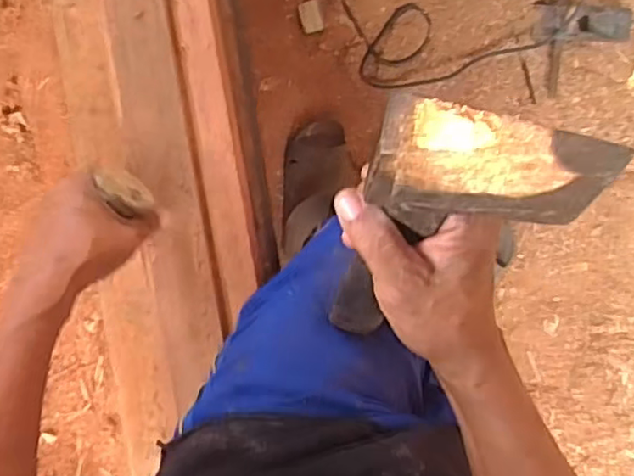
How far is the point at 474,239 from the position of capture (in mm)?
352

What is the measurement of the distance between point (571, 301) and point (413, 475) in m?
0.895

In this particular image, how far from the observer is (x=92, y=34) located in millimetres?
622

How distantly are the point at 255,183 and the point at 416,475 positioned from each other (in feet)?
1.013

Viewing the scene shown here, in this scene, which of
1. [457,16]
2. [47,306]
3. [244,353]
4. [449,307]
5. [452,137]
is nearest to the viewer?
[452,137]

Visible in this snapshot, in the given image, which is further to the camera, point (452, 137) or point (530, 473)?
point (530, 473)

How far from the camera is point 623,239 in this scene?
1.261 meters

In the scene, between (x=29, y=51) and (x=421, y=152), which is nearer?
(x=421, y=152)

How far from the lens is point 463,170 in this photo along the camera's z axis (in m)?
0.287

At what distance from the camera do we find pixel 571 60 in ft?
3.931

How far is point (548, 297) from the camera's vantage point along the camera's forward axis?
1279 millimetres

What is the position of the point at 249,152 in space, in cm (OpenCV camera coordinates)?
(-6.8, -8.8, 63.8)

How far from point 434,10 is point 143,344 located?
858mm

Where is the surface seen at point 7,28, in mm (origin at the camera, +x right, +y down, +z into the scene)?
(-346, -234, 692)

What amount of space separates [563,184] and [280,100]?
97.3 cm

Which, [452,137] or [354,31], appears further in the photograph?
[354,31]

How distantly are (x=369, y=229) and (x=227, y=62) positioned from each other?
0.324 m

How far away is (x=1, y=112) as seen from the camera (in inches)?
28.01

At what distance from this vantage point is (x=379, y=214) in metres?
0.352

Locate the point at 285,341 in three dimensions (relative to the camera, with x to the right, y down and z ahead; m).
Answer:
(-0.027, 0.089, 0.565)

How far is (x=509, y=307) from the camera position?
1.284 metres

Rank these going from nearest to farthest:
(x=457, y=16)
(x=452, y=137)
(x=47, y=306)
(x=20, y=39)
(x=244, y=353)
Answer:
(x=452, y=137) → (x=47, y=306) → (x=244, y=353) → (x=20, y=39) → (x=457, y=16)

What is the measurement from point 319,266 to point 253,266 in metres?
0.063
